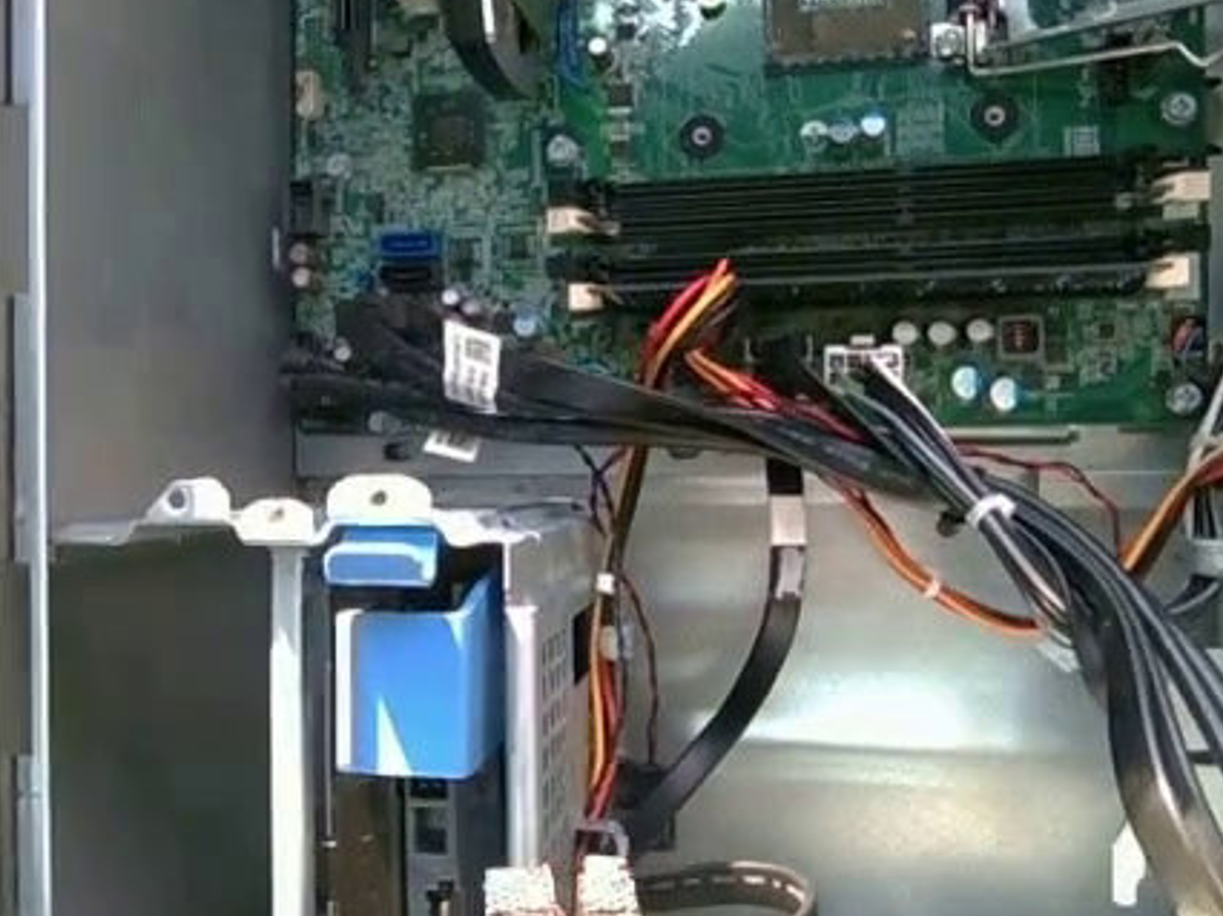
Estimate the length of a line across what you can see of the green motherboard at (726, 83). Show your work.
Real span ≈ 24.2 cm
Edge pixels: (296, 77), (1209, 91)
Span in pixels = √((1209 - 296)² + (91 - 77)²) = 913 px
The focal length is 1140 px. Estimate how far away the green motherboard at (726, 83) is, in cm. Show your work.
Distance from the camera = focal length × real span / span in pixels = 1140 × 24.2 / 913 = 30.2 cm
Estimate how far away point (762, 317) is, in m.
0.30
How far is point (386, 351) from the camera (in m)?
0.27
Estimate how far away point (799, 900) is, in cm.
19.0
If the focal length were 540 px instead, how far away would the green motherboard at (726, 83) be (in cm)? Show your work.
Distance from the camera = focal length × real span / span in pixels = 540 × 24.2 / 913 = 14.3 cm
